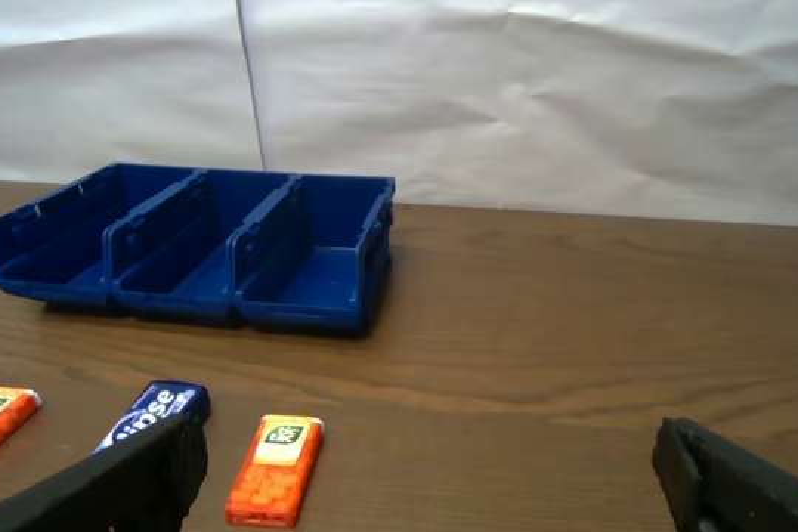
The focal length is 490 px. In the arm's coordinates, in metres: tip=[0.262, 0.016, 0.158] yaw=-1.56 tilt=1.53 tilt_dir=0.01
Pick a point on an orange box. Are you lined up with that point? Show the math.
Orange box: pixel (277, 469)
Where the gripper would land if it went straight down: below the picture
Offset right in the picture ≈ -0.086 m
Offset up in the picture ≈ 0.099 m
Picture right, in the arm's axes = (cos(yaw), sin(yaw)) = (cos(-1.56), sin(-1.56)) = (0.011, -1.000)
Picture up, in the arm's axes = (-sin(yaw), cos(yaw)) = (1.000, 0.011)
Move = offset right × picture right + offset up × picture up = -0.086 × (0.011, -1.000) + 0.099 × (1.000, 0.011) = (0.098, 0.087) m
Target = tip + move = (0.262, 0.016) + (0.098, 0.087) = (0.360, 0.103) m
Distance to move = √(0.098² + 0.087²) = 0.131 m
Lined up (within 0.02 m)? 0.131 ≥ 0.02, so no
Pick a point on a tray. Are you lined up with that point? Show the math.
Tray: pixel (306, 314)
Where the gripper would land if it went straight down: below the picture
Offset right in the picture ≈ -0.101 m
Offset up in the picture ≈ 0.229 m
Picture right, in the arm's axes = (cos(yaw), sin(yaw)) = (cos(-1.56), sin(-1.56)) = (0.011, -1.000)
Picture up, in the arm's axes = (-sin(yaw), cos(yaw)) = (1.000, 0.011)
Move = offset right × picture right + offset up × picture up = -0.101 × (0.011, -1.000) + 0.229 × (1.000, 0.011) = (0.228, 0.104) m
Target = tip + move = (0.262, 0.016) + (0.228, 0.104) = (0.490, 0.120) m
Distance to move = √(0.228² + 0.104²) = 0.251 m
Lined up (within 0.02 m)? 0.251 ≥ 0.02, so no
